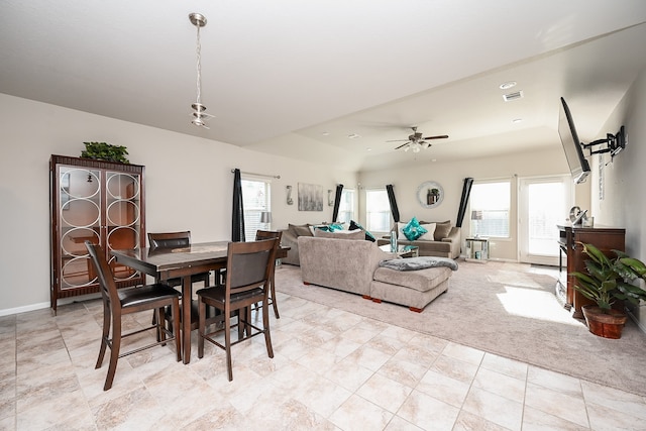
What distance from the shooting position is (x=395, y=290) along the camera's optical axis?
3.38m

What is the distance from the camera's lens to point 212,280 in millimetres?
4770

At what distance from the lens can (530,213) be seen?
6.29 metres

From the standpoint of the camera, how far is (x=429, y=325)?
2838 mm

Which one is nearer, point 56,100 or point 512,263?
point 56,100

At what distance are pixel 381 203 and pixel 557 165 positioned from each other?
4.47 meters

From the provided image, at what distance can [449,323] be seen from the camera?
2898mm

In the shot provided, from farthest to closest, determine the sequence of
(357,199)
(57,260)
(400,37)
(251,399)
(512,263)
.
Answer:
(357,199), (512,263), (57,260), (400,37), (251,399)

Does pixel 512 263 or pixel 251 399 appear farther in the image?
pixel 512 263

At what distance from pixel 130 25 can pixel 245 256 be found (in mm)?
1967

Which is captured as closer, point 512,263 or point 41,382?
point 41,382

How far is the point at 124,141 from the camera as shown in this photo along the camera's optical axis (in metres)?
4.05

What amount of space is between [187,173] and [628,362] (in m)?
5.83

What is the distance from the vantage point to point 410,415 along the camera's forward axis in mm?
1592

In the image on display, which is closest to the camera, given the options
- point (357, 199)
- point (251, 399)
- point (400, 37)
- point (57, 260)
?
point (251, 399)

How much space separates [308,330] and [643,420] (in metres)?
2.33

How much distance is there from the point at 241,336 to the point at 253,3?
273cm

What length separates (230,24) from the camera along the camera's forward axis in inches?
80.4

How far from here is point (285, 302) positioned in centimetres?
364

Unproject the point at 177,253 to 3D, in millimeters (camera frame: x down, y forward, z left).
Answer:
(357, 2494, 1356)

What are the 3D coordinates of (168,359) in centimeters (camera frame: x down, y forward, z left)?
(120, 222, 128)

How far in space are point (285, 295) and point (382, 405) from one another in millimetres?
2452

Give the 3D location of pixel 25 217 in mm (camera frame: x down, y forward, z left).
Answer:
(25, 3307, 3664)
